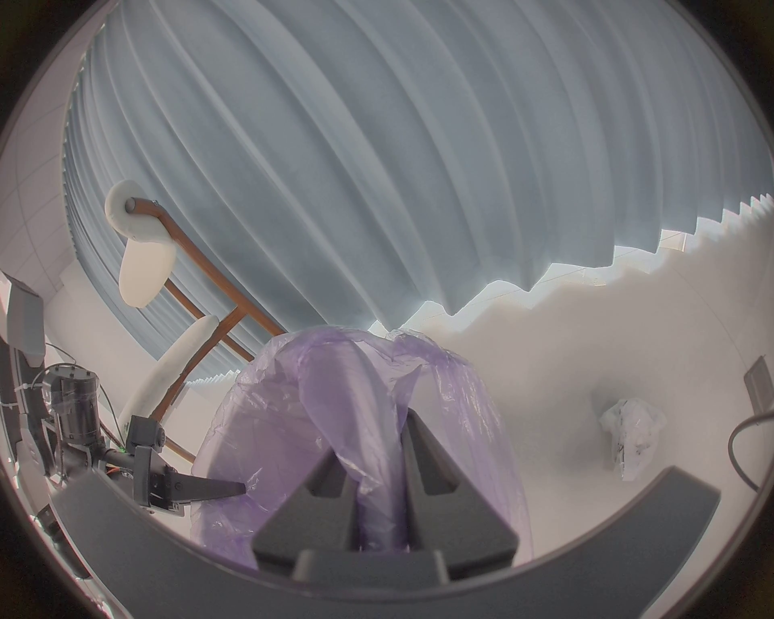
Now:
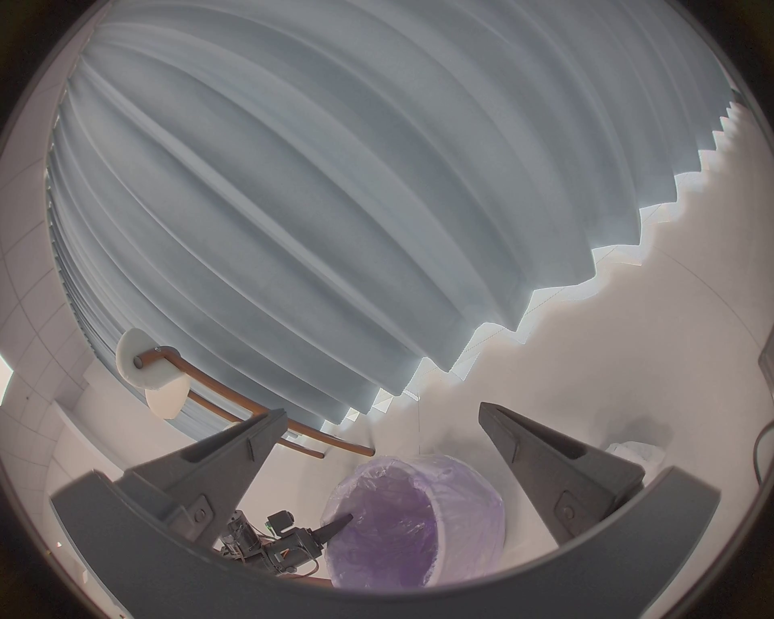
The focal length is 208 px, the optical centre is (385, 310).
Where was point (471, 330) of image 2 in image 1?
[484, 283]
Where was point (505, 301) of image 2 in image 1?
[529, 258]
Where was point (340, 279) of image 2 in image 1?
[385, 178]
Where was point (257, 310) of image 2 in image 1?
[273, 202]
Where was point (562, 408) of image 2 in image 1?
[565, 366]
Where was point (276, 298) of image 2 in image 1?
[304, 187]
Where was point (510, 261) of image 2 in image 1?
[542, 224]
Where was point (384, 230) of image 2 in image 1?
[438, 153]
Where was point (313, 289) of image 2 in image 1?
[344, 191]
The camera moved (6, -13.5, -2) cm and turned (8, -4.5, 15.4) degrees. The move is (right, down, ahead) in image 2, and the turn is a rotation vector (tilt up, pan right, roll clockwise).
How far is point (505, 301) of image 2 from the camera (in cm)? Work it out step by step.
In image 1: (529, 258)
Lens distortion: too large to triangulate
Estimated depth: about 43.9 cm
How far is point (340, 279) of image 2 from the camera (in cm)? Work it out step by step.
In image 1: (385, 178)
Lens distortion: too large to triangulate
Estimated depth: about 41.5 cm
